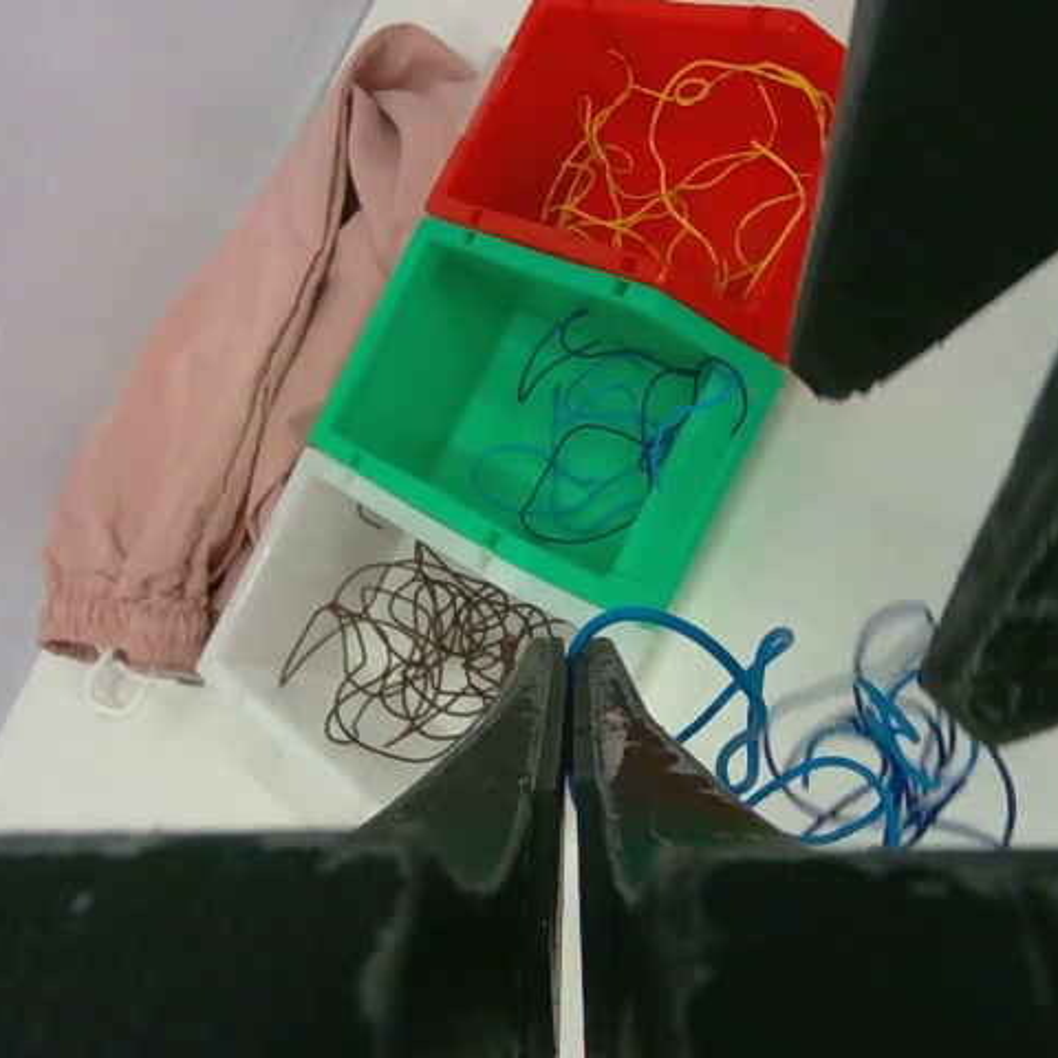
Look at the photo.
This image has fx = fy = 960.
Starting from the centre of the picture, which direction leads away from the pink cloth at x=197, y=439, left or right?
Right
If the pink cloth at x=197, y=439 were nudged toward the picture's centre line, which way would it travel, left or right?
Right
